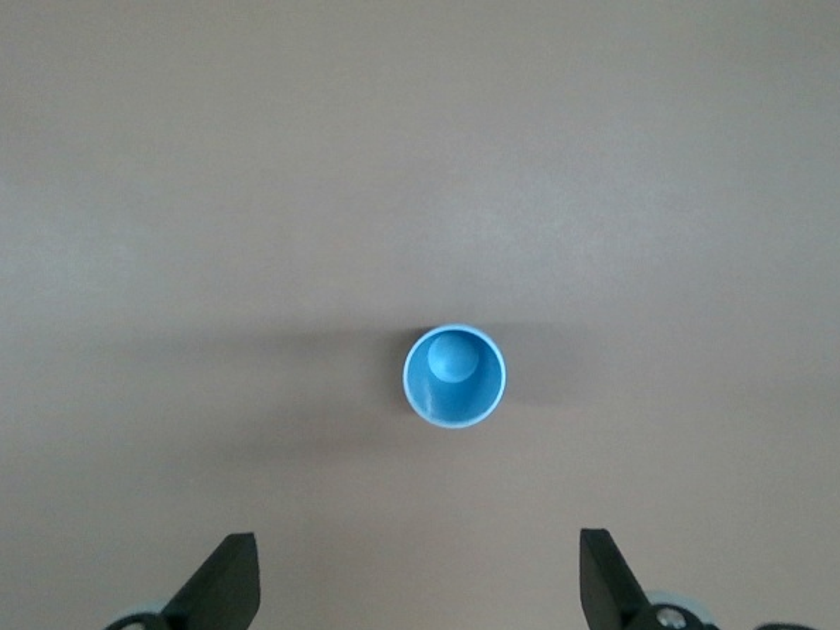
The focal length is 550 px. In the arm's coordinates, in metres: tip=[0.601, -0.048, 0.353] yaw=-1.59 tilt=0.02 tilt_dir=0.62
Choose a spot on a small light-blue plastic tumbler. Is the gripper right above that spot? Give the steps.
Small light-blue plastic tumbler: at (453, 375)
Going straight down, the gripper lands at: (444, 367)
Gap right in the picture ≈ 0.008 m
Gap up in the picture ≈ -0.008 m
Picture right, in the arm's axes = (cos(yaw), sin(yaw)) = (cos(-1.59), sin(-1.59)) = (-0.019, -1.000)
Picture up, in the arm's axes = (-sin(yaw), cos(yaw)) = (1.000, -0.019)
Move = gap right · picture right + gap up · picture up = 0.008 · (-0.019, -1.000) + (-0.008) · (1.000, -0.019) = (-0.008, -0.008) m
New position = tip + move = (0.601, -0.048) + (-0.008, -0.008) = (0.593, -0.056) m
Distance to move = √((-0.008)² + (-0.008)²) = 0.011 m
Lined up (within 0.02 m)? 0.011 < 0.02, so yes
